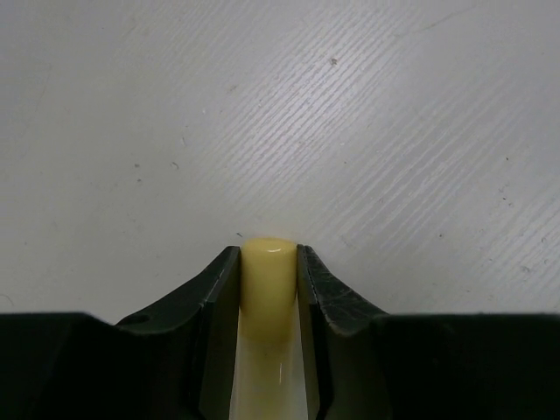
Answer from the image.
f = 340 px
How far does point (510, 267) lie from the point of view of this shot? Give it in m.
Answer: 0.139 m.
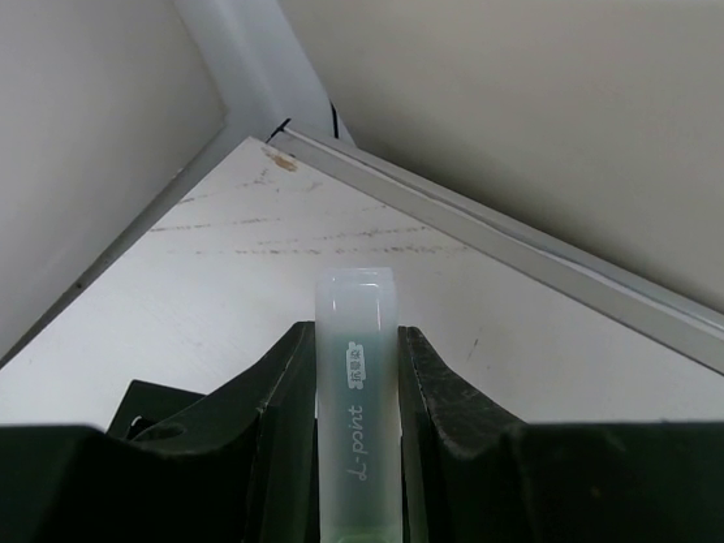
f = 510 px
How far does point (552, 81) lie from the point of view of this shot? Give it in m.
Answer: 0.288 m.
